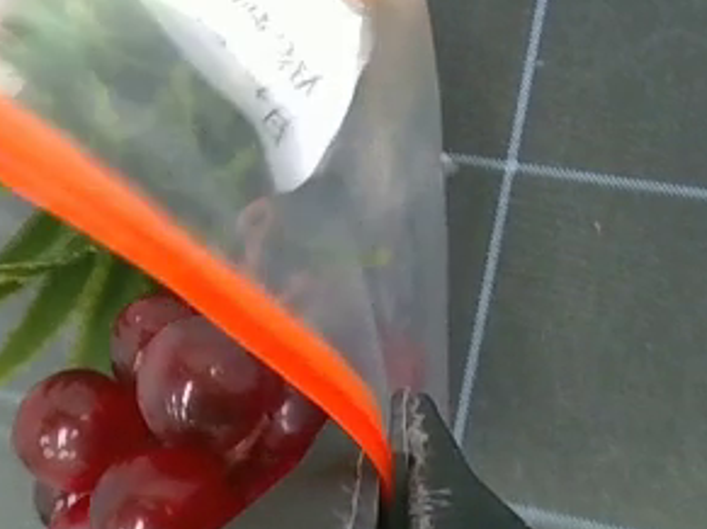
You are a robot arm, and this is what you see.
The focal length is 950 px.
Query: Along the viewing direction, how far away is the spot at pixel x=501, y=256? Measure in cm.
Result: Roughly 30.6 cm
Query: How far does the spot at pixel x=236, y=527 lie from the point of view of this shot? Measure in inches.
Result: Roughly 3.5 in
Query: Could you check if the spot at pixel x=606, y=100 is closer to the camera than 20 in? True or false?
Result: True
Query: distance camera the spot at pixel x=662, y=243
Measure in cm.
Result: Roughly 29.3 cm
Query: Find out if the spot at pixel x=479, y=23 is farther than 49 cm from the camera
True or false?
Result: False
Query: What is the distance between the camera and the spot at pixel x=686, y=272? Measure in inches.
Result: Roughly 11.4 in
